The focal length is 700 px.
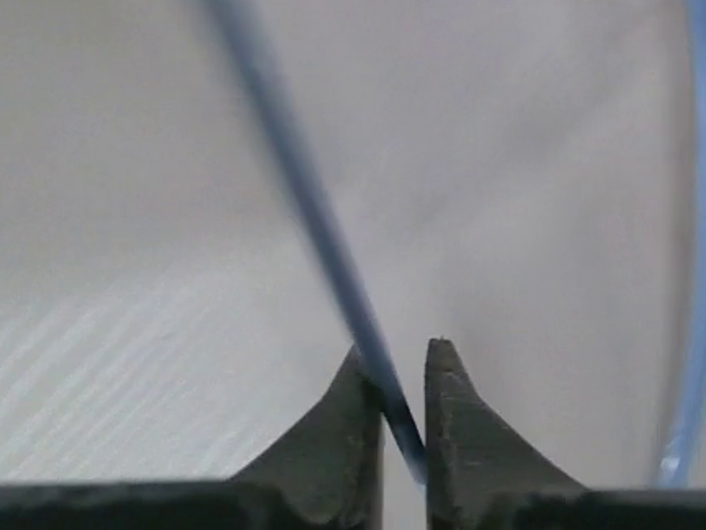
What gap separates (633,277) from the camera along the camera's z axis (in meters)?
0.226

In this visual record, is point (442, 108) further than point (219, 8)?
Yes

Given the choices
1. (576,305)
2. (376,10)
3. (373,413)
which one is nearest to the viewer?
(373,413)

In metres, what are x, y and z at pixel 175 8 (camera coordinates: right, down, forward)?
(-0.033, -0.048, 0.135)

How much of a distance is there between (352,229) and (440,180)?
0.089 feet

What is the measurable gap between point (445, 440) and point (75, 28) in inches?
3.79

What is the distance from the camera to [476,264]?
19.0 cm

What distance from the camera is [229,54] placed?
14.2cm

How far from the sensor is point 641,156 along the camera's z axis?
0.698ft

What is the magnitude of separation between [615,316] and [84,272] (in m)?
0.165

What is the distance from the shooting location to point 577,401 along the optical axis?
229 mm

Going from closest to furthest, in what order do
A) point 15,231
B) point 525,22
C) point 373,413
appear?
point 373,413 → point 15,231 → point 525,22

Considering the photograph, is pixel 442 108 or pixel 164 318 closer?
pixel 164 318

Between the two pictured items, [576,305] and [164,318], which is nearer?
[164,318]

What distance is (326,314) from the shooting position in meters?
0.171

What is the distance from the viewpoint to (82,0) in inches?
5.01

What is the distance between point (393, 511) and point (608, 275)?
163mm

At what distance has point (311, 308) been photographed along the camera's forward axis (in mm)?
168

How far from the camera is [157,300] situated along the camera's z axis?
0.488 ft

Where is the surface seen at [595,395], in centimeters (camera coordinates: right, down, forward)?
(8.3, 4.4, 23.3)

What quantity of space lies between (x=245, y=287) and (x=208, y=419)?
1.25 inches

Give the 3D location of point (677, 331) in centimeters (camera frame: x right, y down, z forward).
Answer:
(11.9, 2.4, 24.8)
